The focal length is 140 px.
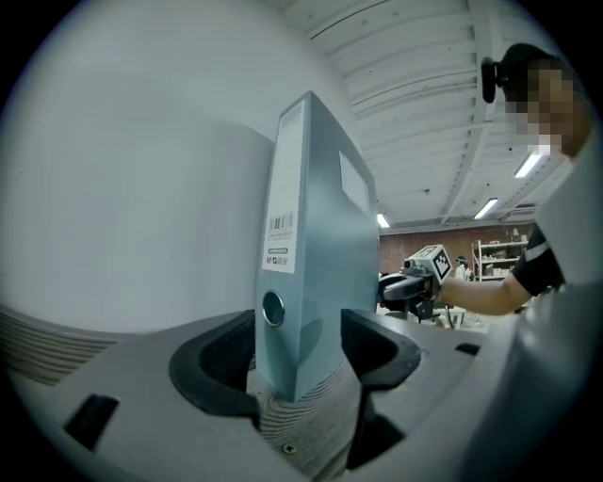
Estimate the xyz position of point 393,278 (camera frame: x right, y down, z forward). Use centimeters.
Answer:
(21.8, 9.0, 29.8)

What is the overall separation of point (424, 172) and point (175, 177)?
10.283 feet

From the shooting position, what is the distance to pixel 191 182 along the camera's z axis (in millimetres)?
125

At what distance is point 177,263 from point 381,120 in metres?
2.034

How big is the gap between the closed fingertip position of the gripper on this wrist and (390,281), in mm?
278

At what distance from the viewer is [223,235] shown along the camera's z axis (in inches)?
6.07

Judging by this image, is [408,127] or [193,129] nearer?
[193,129]

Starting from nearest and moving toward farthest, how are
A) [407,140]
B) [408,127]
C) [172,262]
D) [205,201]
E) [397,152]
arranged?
[172,262] → [205,201] → [408,127] → [407,140] → [397,152]

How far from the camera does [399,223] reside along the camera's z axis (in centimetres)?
450.6

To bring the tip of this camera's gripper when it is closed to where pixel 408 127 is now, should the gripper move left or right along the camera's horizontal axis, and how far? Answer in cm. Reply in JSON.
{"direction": "right", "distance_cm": 126.2}

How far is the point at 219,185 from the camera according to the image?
149mm

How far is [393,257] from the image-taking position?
4.512 meters

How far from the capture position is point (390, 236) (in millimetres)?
4698

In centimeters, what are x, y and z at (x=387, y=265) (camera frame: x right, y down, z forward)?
(308.6, 88.0, 459.1)

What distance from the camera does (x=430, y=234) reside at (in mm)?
3847

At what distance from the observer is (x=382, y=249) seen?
483.7cm

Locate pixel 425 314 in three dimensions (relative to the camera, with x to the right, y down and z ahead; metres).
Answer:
(0.274, 0.165, 0.234)

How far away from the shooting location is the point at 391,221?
15.658 ft

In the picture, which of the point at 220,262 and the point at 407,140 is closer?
the point at 220,262

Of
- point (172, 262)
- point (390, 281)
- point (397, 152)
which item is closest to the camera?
point (172, 262)

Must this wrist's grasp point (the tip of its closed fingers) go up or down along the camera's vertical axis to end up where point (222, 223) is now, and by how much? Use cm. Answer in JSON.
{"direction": "up", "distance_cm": 7.3}

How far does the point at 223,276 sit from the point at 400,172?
293.9 centimetres

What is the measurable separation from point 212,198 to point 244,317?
0.136 metres

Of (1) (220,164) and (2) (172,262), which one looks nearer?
(2) (172,262)

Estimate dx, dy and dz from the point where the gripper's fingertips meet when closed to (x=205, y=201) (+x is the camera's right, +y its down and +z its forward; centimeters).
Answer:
(-11.4, -9.6, 2.8)

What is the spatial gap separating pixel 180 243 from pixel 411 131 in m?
2.264
